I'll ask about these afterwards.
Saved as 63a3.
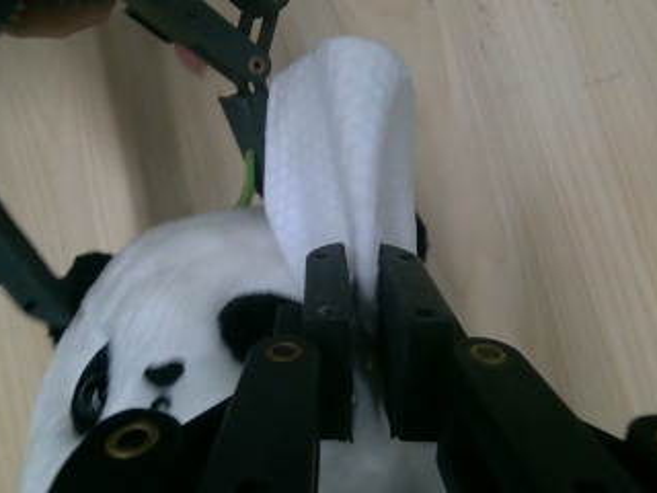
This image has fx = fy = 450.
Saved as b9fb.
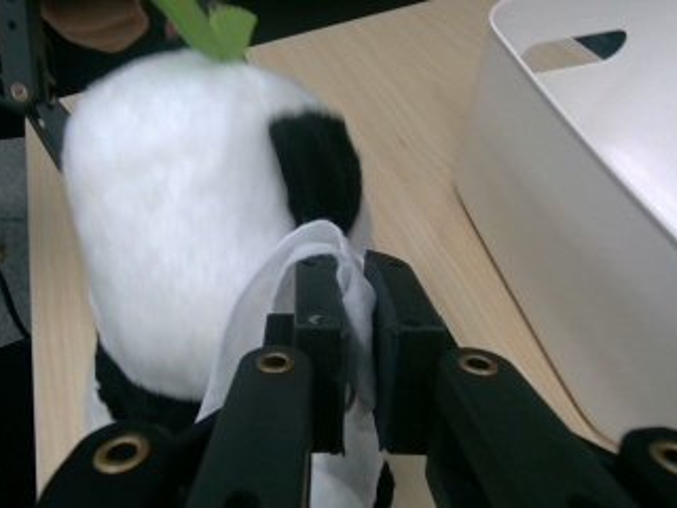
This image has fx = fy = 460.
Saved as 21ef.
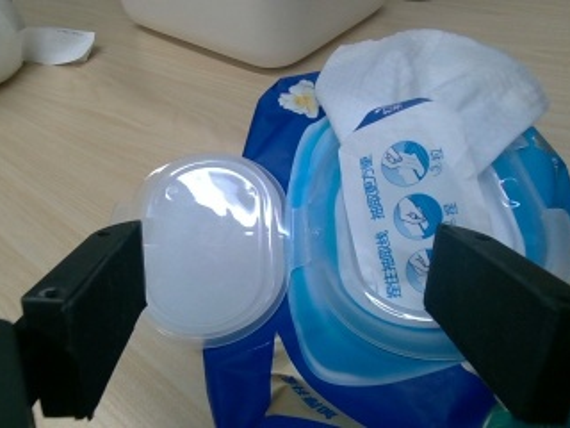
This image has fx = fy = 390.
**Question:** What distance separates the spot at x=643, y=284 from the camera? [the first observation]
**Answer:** ~7.8 in

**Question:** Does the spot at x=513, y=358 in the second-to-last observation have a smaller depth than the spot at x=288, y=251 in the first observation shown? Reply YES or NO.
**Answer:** NO

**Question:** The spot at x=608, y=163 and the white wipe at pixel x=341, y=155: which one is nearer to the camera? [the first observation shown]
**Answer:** the white wipe at pixel x=341, y=155

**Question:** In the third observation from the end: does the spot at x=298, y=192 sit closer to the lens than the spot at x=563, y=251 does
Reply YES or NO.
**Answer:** YES

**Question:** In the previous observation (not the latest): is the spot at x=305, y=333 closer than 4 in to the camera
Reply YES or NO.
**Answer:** YES

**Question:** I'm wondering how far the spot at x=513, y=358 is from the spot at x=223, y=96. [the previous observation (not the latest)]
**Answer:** ~10.3 in

